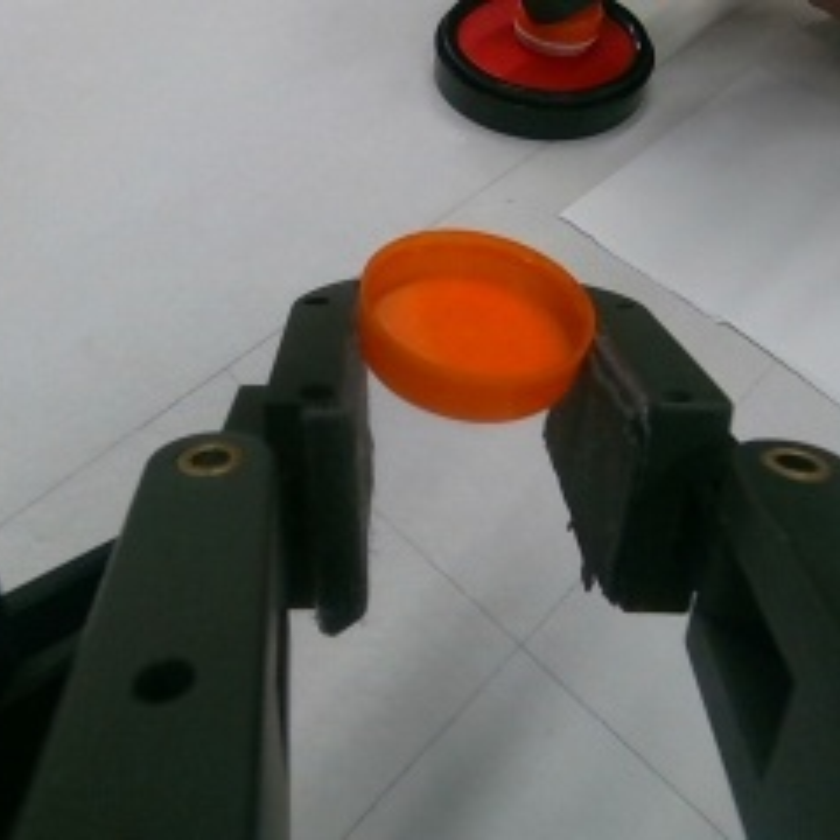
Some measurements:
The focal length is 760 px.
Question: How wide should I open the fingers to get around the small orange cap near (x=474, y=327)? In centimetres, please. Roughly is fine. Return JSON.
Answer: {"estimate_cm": 3}

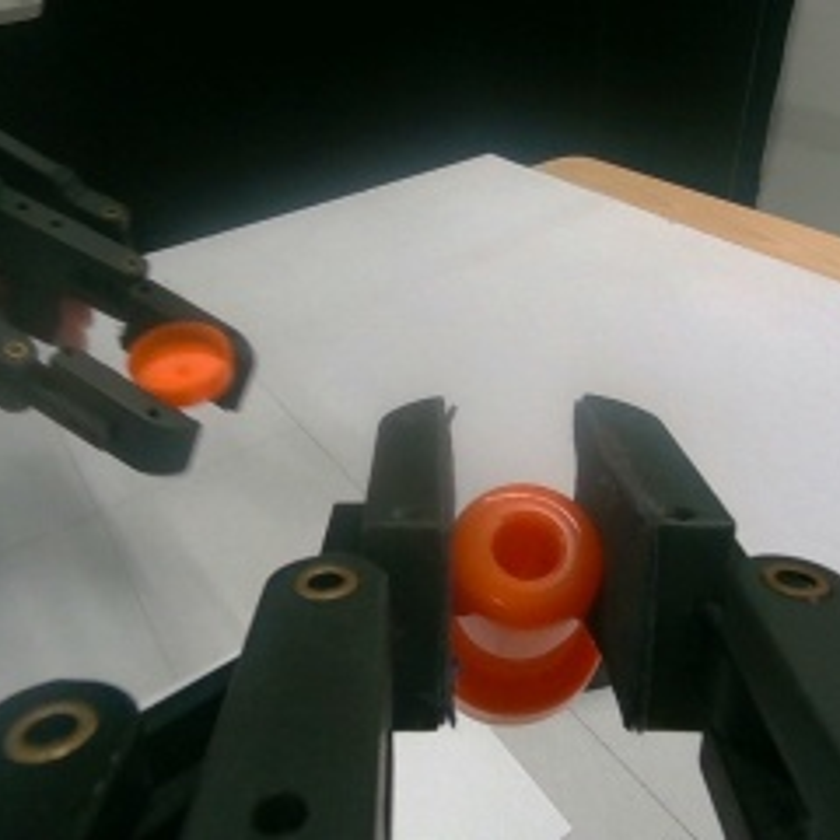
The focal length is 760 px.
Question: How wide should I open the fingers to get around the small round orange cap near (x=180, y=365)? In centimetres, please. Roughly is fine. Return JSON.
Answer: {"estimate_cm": 3}

